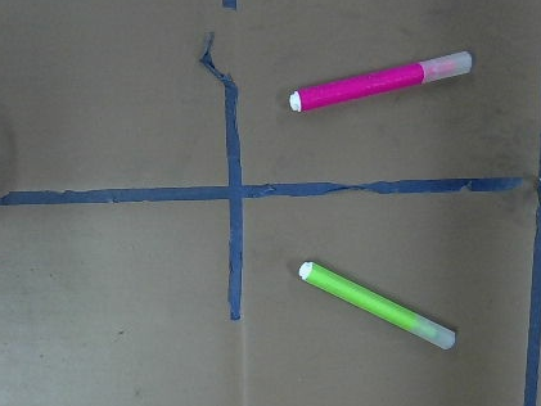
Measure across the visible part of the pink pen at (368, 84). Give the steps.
Actual size ≈ 13.7 cm
Opposite edges: (289, 102), (471, 61)
Size in the image = √((471 − 289)² + (102 − 61)²) = 187 px
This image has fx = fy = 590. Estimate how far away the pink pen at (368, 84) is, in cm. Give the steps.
Distance = focal length × actual size ÷ size in the image = 590 × 13.7 ÷ 187 = 43.2 cm
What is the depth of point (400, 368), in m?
0.481
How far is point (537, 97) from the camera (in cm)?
44.8
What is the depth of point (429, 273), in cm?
46.9
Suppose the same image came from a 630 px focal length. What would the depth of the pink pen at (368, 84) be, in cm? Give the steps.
Distance = focal length × actual size ÷ size in the image = 630 × 13.7 ÷ 187 = 46.2 cm
